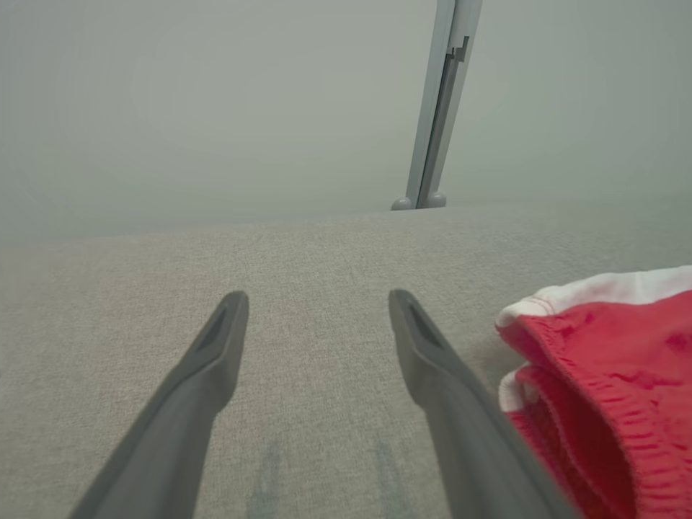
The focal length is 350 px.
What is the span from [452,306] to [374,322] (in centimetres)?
5.7

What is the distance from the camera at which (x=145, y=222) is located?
1.864 ft

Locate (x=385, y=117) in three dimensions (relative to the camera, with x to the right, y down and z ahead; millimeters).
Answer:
(64, -233, 595)

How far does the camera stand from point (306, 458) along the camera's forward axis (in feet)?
0.495

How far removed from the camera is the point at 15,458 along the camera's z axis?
140 millimetres

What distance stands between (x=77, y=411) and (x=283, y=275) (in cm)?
14.5

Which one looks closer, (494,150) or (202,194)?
(202,194)

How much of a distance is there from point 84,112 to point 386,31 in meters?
0.438

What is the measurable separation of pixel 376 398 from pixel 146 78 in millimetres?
514

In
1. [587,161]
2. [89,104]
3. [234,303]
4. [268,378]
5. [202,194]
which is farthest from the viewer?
[587,161]

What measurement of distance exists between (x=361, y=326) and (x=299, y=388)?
0.057 metres

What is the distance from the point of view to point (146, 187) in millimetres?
541

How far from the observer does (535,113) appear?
2.196ft

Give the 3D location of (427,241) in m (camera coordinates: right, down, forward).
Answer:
(0.071, -0.015, 0.316)

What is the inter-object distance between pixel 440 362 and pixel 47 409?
19.4cm

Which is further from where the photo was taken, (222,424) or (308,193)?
(308,193)

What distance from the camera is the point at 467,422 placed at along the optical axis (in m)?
0.066

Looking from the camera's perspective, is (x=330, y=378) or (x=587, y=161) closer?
(x=330, y=378)

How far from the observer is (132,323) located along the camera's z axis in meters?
0.211

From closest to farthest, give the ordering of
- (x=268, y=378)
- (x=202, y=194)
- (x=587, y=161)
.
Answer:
(x=268, y=378) < (x=202, y=194) < (x=587, y=161)

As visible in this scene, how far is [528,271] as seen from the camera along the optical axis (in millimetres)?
281

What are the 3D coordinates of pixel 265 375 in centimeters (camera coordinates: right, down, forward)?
(-4.3, 6.2, 18.4)

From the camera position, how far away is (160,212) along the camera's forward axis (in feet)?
1.860
